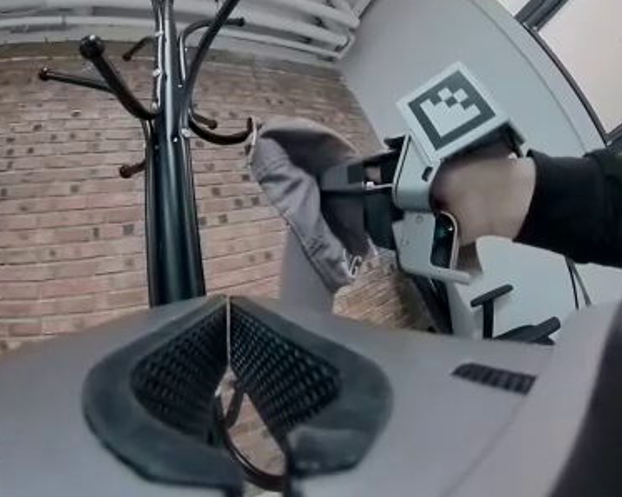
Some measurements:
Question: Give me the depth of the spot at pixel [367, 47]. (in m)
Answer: about 1.597 m

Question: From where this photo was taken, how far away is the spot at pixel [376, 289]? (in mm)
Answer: about 1358 mm

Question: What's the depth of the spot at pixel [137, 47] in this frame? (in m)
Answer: about 0.299 m

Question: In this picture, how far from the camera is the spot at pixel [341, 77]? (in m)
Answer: about 1.819 m

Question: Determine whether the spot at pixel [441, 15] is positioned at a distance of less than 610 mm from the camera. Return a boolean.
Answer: false

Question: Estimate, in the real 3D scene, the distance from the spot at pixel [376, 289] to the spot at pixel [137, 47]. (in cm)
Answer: about 137.2 cm

